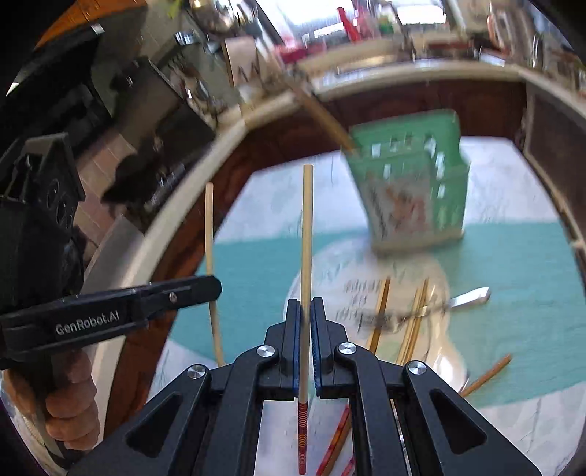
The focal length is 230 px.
Query: Give me the depth of the holder located at (414, 182). Use a full sentence.
Result: The estimated depth of the holder located at (414, 182) from the camera is 19.7 cm.
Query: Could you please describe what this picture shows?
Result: A black gripper is held over a white and teal surface with a green container, several wooden sticks and some utensils on it, in what looks like a kitchen.
Query: Guess how far the spot at pixel (332, 179) is from the lens. Use a full sentence.
Result: In this image, the depth of the spot at pixel (332, 179) is roughly 46.8 cm.
Query: I need the actual distance from the spot at pixel (332, 179) to the holder located at (414, 182), not the on-screen one. Use a full sentence.
Result: The vector from the spot at pixel (332, 179) to the holder located at (414, 182) has a length of 28.8 cm.
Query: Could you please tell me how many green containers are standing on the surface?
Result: There is one green container.
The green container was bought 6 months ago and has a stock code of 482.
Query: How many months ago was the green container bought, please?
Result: The green container was bought 6 months ago.
Query: Find the depth of the point located at (465, 297). Use a full sentence.
Result: The point located at (465, 297) lies at roughly 22.3 cm from the camera.
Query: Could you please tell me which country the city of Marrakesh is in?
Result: Marrakesh is in Morocco.
